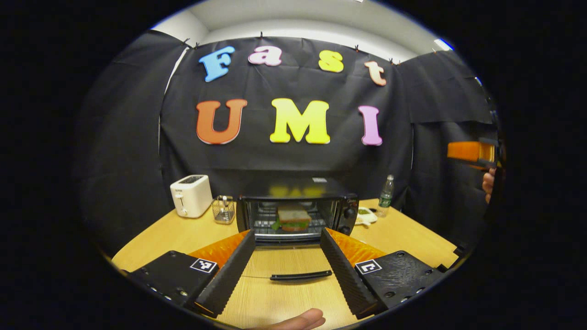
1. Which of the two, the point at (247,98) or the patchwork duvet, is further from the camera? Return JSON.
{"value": null}
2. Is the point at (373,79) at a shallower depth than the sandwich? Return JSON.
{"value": false}
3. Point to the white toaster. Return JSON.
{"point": [191, 195]}
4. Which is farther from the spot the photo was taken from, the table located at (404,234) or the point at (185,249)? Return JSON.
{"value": "table located at (404,234)"}
